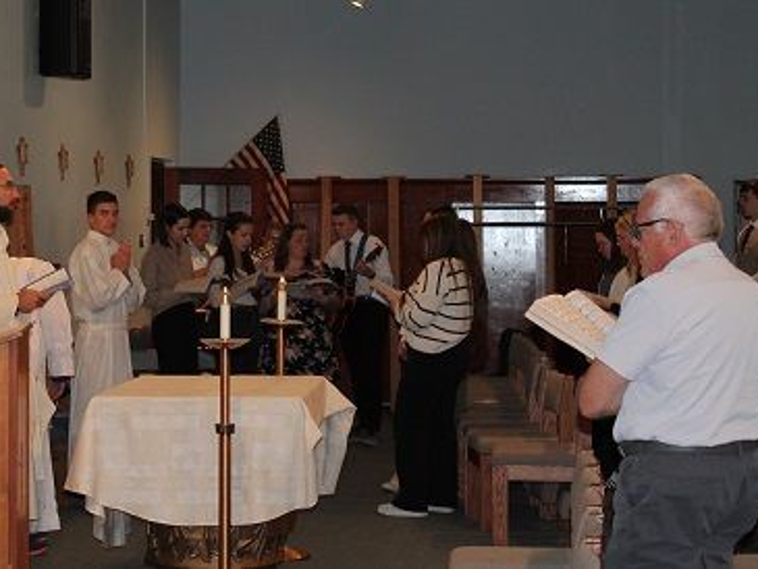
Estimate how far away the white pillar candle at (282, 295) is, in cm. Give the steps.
Endpoints: (284, 275), (281, 321)
Real size ≈ 18.8 cm
Size in pixels = √((284 - 281)² + (321 - 275)²) = 46 px
Focal length ≈ 1810 px
Distance from the camera = focal length × real size / size in pixels = 1810 × 18.8 / 46 = 739.7 cm
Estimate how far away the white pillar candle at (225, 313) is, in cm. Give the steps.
Endpoints: (225, 286), (225, 340)
Real size ≈ 19.3 cm
Size in pixels = 340 - 286 = 54 px
Distance from the camera = focal length × real size / size in pixels = 1810 × 19.3 / 54 = 646.9 cm
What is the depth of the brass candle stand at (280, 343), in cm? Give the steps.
Endpoints: (292, 319), (275, 375)
Real size ≈ 26.1 cm
Size in pixels = √((292 - 275)² + (375 - 319)²) = 59 px
Distance from the camera = focal length × real size / size in pixels = 1810 × 26.1 / 59 = 800.7 cm
